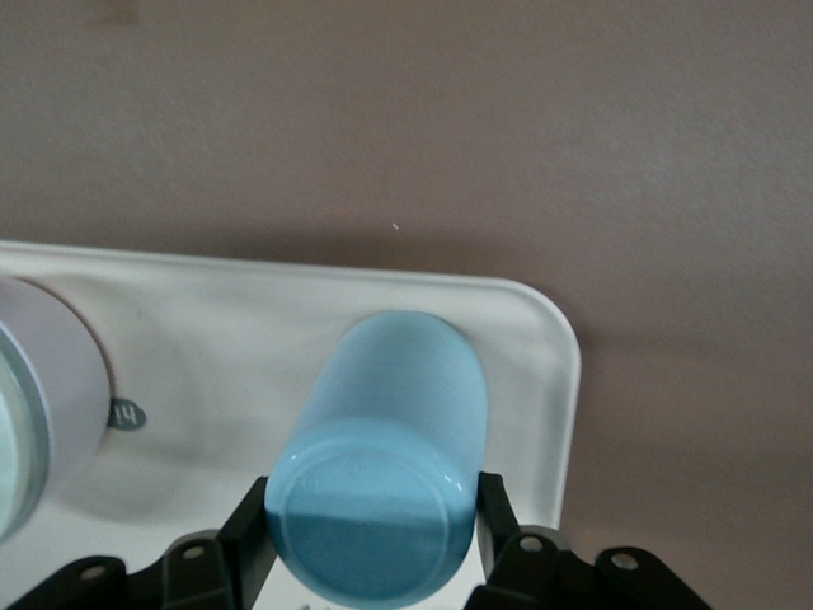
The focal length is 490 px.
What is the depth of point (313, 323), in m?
0.209
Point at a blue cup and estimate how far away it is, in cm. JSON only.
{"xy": [371, 492], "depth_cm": 12.4}
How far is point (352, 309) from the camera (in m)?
0.206
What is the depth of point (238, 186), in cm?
20.2
